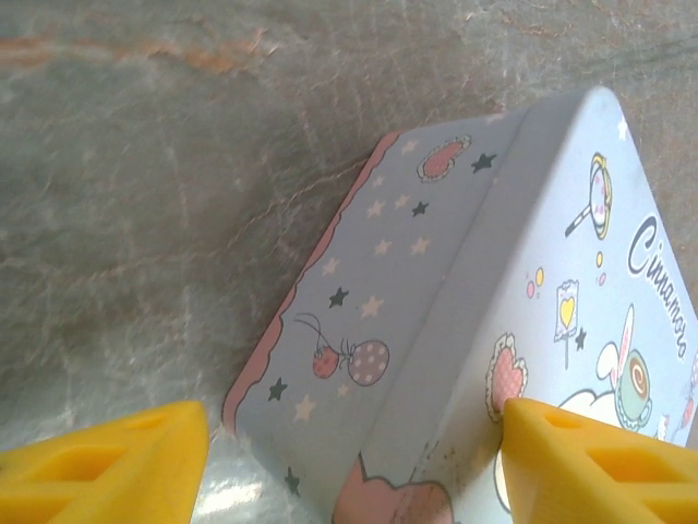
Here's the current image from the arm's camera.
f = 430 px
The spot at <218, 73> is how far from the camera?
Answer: 0.120 meters
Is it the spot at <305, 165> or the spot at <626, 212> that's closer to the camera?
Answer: The spot at <626, 212>
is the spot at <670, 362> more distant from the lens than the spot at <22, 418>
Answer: Yes
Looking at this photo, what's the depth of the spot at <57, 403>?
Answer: 0.104 meters
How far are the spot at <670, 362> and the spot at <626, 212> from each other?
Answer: 0.078 meters
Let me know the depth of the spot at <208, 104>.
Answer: 0.120 meters
